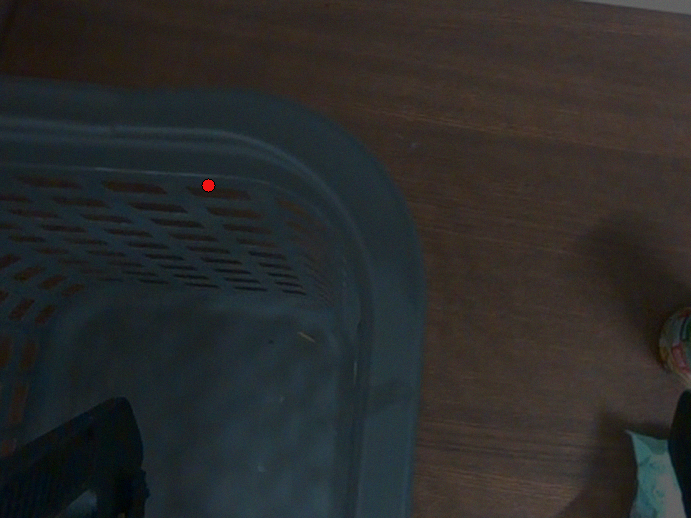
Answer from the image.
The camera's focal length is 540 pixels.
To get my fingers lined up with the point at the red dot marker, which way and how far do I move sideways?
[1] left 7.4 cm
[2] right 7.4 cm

1

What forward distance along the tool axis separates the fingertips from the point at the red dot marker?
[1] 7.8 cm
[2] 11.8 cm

2

